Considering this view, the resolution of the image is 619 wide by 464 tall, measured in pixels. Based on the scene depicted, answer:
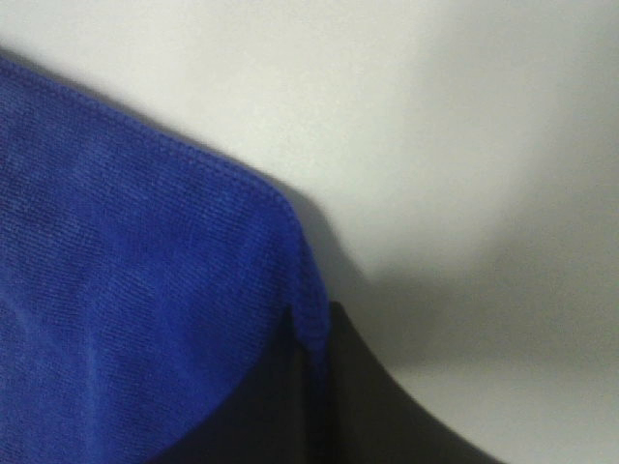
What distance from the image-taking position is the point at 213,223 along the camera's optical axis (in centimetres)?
12.2

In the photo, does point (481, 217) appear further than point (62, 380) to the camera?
No

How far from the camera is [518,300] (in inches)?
4.43

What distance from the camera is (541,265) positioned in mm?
110

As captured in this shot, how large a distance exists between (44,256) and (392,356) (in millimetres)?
98

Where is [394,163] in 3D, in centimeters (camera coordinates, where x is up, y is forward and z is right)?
(1.2, 11.2, 2.0)

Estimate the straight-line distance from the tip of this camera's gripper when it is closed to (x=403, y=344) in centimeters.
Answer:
2.4

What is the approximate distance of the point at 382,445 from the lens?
64mm

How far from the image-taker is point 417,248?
0.116 m

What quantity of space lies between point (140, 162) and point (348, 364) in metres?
0.073

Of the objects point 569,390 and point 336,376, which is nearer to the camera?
point 336,376

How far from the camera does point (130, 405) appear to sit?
0.141 meters

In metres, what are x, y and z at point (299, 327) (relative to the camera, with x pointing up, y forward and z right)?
(-0.024, 0.103, -0.002)

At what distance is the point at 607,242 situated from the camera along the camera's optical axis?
0.105m

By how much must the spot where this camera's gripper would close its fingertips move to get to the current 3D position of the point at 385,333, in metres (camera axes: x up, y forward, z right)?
(0.001, 0.002, 0.019)

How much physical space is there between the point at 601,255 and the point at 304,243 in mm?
65

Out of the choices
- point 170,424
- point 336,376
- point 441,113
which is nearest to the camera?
point 336,376

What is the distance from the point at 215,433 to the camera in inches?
2.62

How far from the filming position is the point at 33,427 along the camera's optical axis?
15.4 cm

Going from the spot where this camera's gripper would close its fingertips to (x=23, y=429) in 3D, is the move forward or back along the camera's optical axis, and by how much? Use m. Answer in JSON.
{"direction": "forward", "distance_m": 0.035}

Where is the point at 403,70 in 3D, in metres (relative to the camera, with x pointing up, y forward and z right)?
(0.032, 0.107, 0.021)

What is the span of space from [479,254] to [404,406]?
0.161ft

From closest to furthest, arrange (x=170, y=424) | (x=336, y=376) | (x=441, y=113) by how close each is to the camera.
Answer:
(x=336, y=376), (x=441, y=113), (x=170, y=424)

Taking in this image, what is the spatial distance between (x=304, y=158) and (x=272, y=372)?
5.3 centimetres

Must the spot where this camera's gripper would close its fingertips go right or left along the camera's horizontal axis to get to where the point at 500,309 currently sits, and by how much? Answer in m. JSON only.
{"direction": "right", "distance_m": 0.044}

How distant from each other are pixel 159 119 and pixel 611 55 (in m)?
0.103
